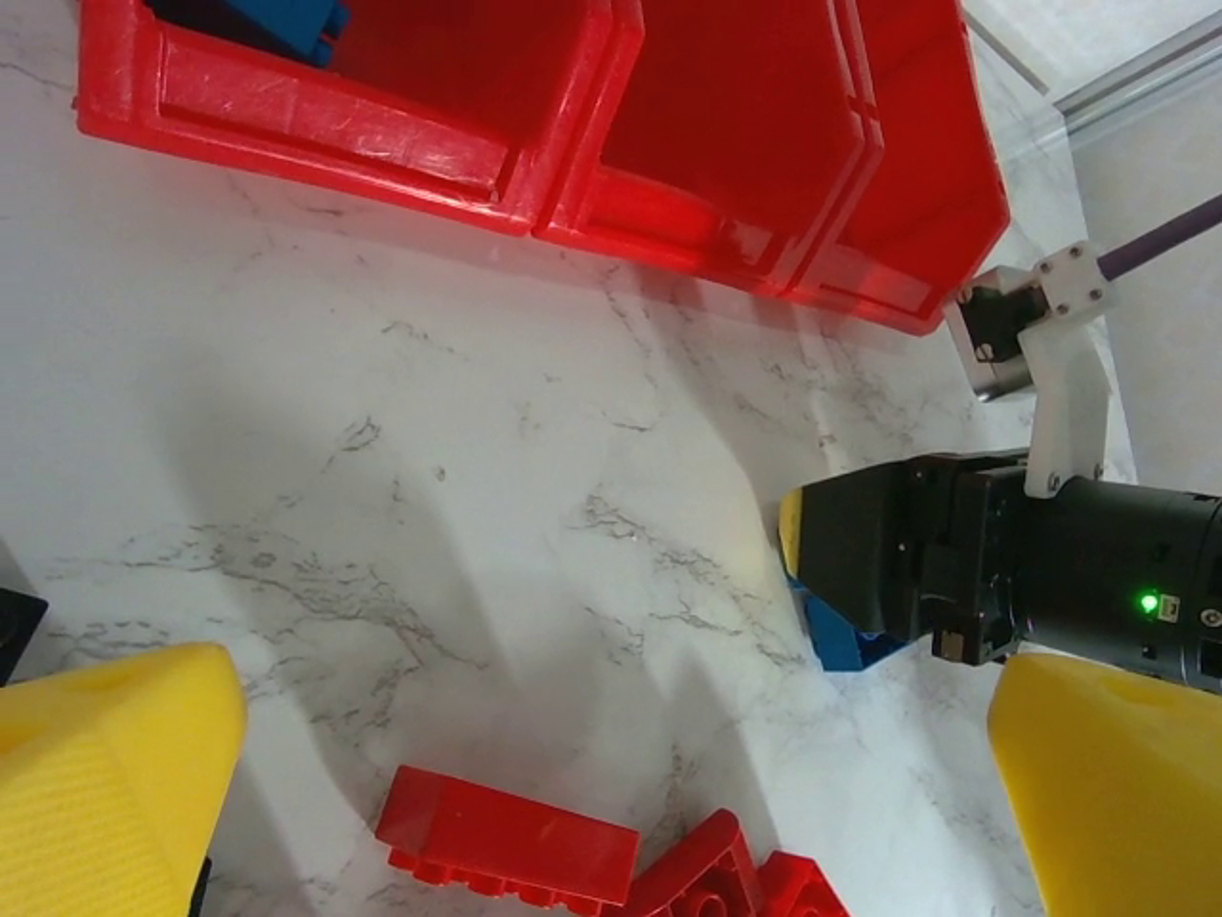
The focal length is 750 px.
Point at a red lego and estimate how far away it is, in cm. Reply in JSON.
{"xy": [451, 830], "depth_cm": 17.8}
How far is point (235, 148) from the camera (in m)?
0.183
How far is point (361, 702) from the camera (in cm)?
20.3
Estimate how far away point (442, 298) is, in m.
0.246
